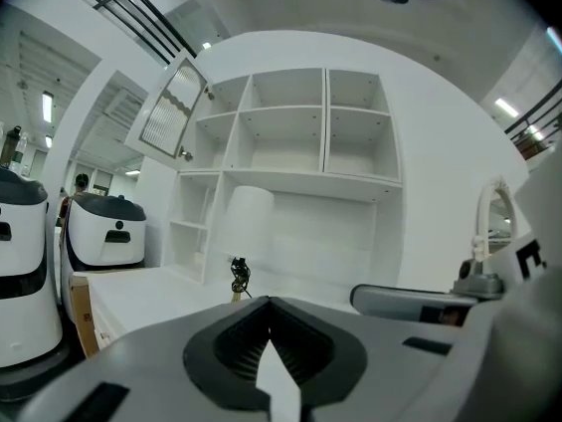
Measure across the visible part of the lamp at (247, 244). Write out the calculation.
True size ≈ 11.3 cm
Opposite edges: (221, 239), (266, 249)
Apparent size = sqrt((266 - 221)^2 + (249 - 239)^2) = 46 px
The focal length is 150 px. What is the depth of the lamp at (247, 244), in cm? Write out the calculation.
Distance = focal length * true size / apparent size = 150 * 11.3 / 46 = 36.8 cm
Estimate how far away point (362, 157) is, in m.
0.661
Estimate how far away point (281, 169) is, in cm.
52.9
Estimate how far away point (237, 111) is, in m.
0.625
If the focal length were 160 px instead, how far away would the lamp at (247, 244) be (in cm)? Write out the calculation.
Distance = focal length * true size / apparent size = 160 * 11.3 / 46 = 39.3 cm
